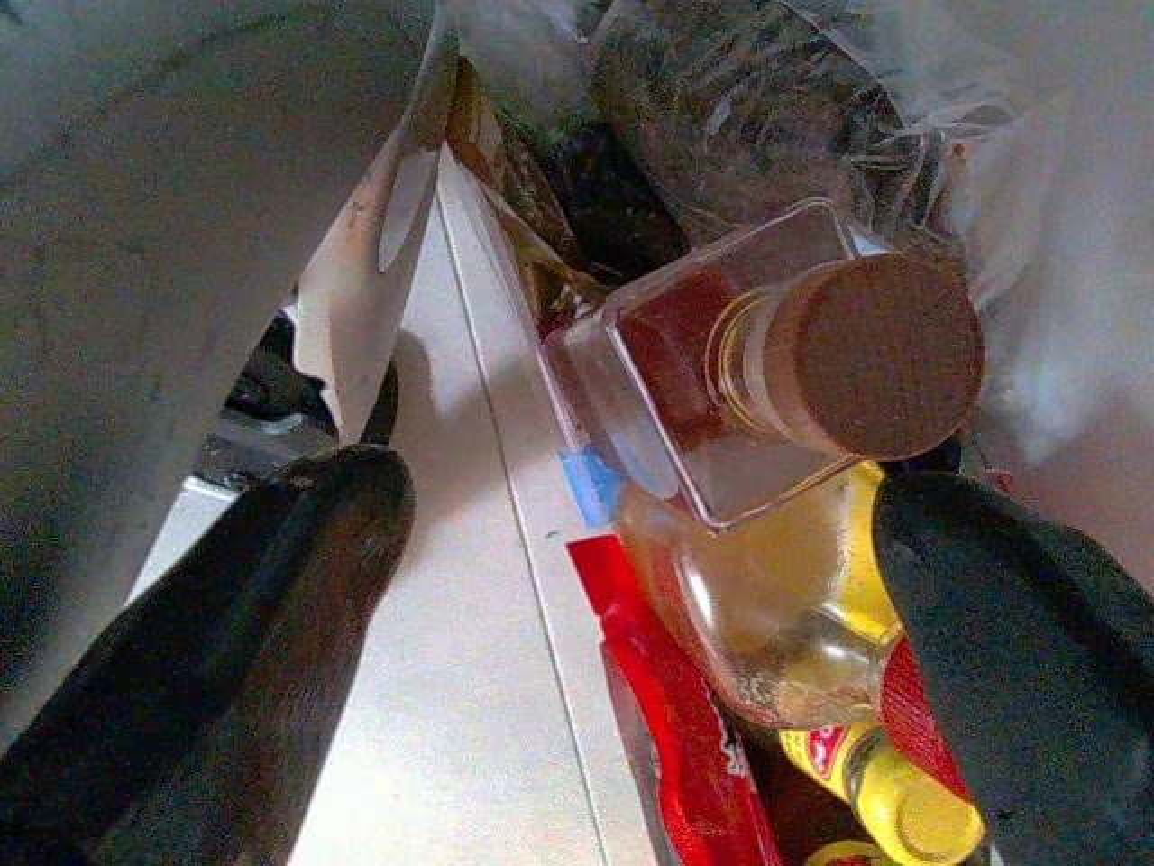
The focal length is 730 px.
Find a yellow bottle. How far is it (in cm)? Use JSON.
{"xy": [924, 829], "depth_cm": 19.2}
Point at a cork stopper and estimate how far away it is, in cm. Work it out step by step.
Location: (875, 338)
Endpoints: (765, 357), (981, 357)
Span in pixels = 981 − 765 = 216 px
Actual span ≈ 3.0 cm
Depth = focal length × actual span ÷ span in pixels = 730 × 3.0 ÷ 216 = 10.1 cm
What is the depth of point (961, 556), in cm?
8.1
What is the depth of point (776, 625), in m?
0.18
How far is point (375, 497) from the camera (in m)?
0.09
